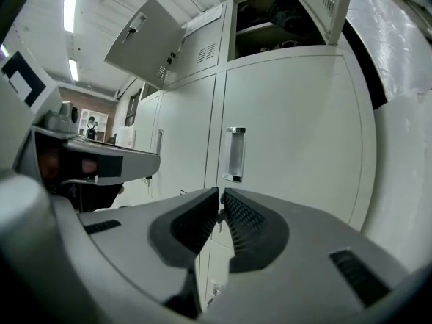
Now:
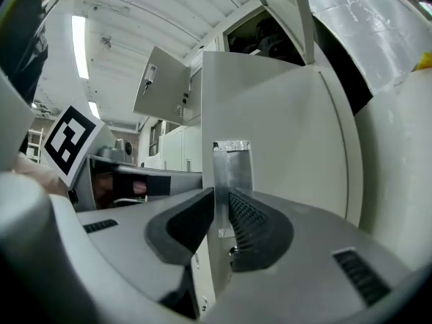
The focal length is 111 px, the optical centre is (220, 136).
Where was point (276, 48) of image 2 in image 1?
[291, 25]
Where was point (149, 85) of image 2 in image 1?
[132, 34]
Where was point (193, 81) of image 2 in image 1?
[186, 42]
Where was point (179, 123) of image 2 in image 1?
[158, 86]
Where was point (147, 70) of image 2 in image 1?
[135, 19]
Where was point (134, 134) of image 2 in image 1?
[112, 102]
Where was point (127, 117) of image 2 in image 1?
[107, 81]
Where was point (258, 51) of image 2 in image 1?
[270, 23]
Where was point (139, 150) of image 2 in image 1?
[115, 119]
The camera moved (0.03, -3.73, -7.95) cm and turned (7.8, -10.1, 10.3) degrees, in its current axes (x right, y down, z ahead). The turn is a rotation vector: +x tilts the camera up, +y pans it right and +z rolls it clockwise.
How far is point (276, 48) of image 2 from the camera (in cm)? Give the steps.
In image 1: (291, 25)
Lens distortion: too large to triangulate
Depth by eye ≈ 27.4 cm
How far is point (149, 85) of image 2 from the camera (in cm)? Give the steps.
In image 1: (132, 34)
Lens distortion: too large to triangulate
Depth by eye ≈ 43.4 cm
